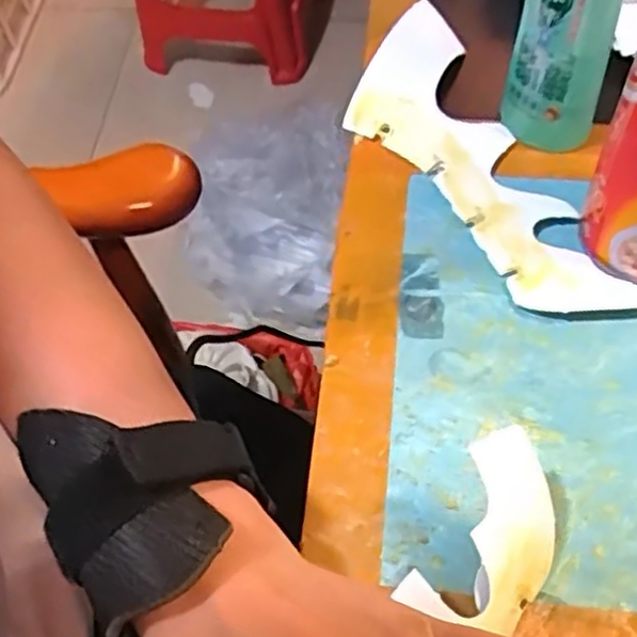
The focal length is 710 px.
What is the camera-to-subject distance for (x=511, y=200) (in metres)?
0.364

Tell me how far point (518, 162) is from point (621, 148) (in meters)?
0.087

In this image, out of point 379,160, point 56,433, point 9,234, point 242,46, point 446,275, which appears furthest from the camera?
point 242,46

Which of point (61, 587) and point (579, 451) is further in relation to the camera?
point (61, 587)

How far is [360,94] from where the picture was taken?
0.419 metres

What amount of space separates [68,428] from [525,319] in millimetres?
205

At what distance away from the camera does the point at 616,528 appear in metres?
0.264

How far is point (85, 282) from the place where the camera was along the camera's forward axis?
0.879 ft

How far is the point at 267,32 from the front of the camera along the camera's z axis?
1486 mm

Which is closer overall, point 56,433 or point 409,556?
point 56,433

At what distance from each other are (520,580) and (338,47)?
1.434m

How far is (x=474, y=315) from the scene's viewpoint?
33.5 centimetres

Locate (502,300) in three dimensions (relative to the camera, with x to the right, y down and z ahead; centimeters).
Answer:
(8.7, -0.7, 33.7)

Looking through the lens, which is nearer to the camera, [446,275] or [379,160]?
[446,275]

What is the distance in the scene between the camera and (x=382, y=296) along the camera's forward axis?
34.3 centimetres

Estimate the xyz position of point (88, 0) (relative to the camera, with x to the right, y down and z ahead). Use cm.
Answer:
(-46.0, -62.3, 165.7)

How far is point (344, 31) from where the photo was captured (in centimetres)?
157.9

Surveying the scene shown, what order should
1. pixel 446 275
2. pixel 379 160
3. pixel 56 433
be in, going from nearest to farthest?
pixel 56 433 → pixel 446 275 → pixel 379 160

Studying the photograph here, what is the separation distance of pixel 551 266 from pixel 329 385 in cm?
11.9

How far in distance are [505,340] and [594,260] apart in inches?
2.38

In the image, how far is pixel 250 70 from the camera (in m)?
1.586

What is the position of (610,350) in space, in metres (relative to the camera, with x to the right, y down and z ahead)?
(0.133, 0.015, 0.315)

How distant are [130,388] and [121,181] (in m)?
0.318
